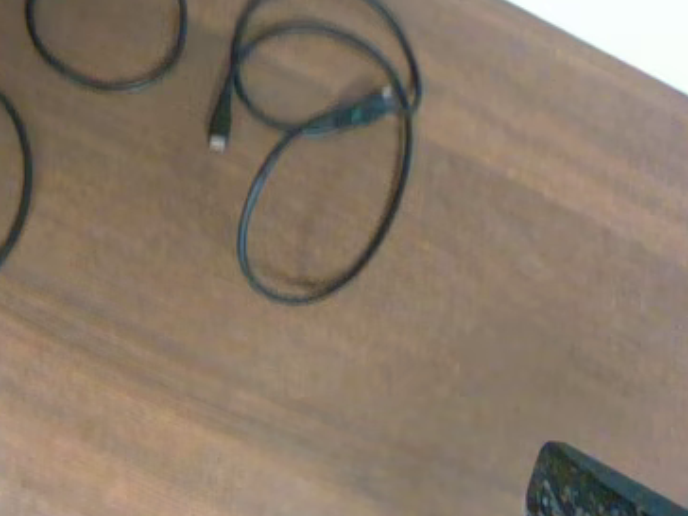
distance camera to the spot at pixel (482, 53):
53.6 centimeters
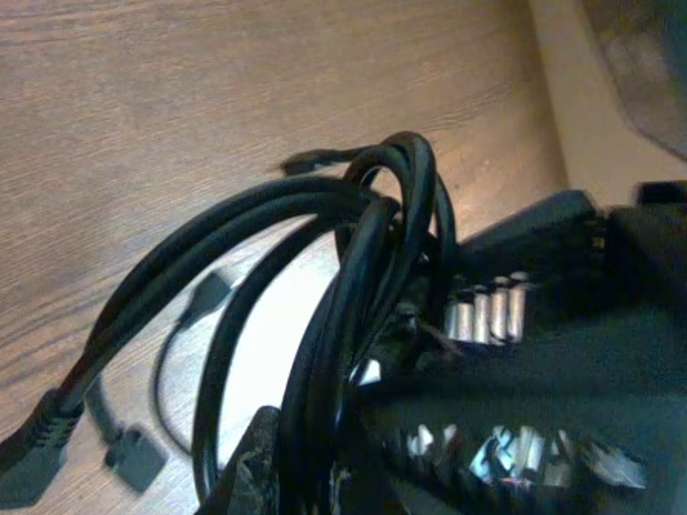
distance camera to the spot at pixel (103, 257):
29.3 centimeters
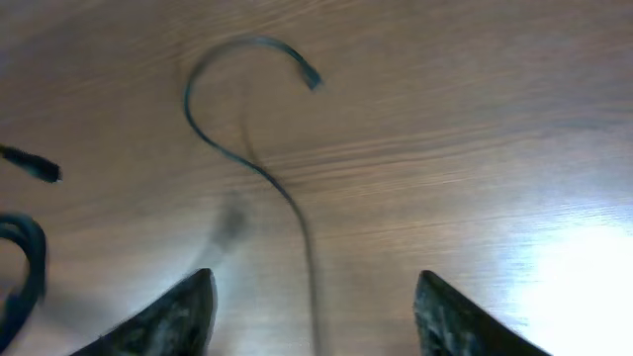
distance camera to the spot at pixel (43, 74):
44.3 centimeters
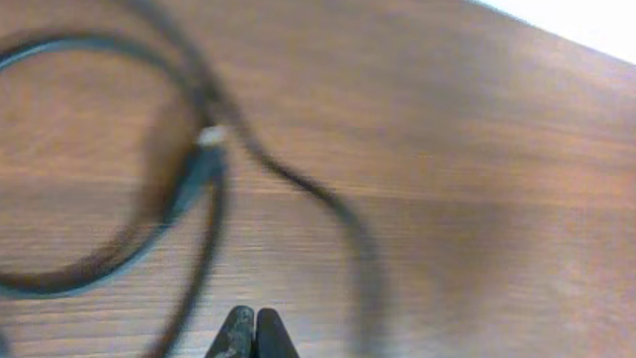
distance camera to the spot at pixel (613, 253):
49.1 centimeters
